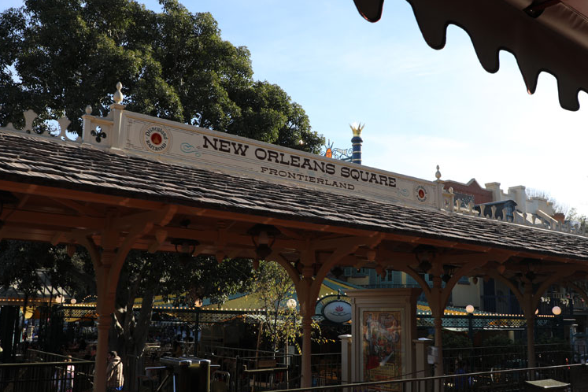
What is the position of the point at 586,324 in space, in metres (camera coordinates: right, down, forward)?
(14.16, 6.24, 28.45)

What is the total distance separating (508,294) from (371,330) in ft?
87.0

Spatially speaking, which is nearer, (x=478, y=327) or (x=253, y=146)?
(x=253, y=146)

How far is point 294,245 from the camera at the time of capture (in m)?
9.26

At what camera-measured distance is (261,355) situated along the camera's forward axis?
16.4m

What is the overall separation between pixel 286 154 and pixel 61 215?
13.1 feet

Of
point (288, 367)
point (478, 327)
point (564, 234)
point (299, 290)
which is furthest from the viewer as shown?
point (478, 327)

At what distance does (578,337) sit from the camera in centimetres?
2176

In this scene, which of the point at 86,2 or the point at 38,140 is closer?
the point at 38,140

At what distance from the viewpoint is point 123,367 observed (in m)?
16.1

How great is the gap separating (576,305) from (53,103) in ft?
99.6

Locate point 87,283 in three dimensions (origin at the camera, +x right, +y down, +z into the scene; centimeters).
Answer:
(-573, 244, 1610)

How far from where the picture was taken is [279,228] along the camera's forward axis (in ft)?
27.9

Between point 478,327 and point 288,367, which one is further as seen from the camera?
point 478,327

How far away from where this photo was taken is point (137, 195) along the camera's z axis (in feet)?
18.7

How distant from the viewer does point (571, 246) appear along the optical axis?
42.3 feet

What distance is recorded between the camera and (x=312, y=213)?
7177 millimetres

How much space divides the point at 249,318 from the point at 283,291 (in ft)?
4.20

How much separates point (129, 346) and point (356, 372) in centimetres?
761

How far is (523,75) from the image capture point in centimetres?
241

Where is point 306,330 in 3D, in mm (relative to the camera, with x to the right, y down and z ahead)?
(186, 2008, 8675)

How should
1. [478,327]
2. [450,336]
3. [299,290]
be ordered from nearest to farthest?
[299,290]
[450,336]
[478,327]

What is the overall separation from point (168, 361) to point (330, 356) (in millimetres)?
5131
